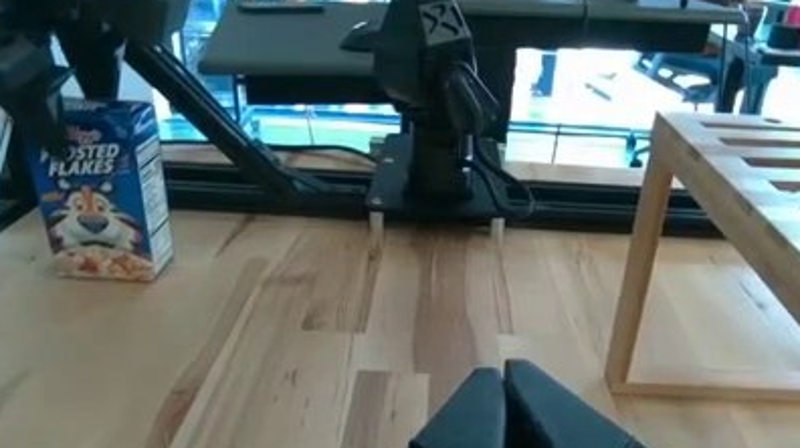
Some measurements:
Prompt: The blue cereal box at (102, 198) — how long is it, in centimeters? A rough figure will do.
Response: 13 centimeters.

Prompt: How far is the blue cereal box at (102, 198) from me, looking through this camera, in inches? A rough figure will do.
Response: 18 inches.

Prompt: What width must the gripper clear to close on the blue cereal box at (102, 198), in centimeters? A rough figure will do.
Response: 8 centimeters.

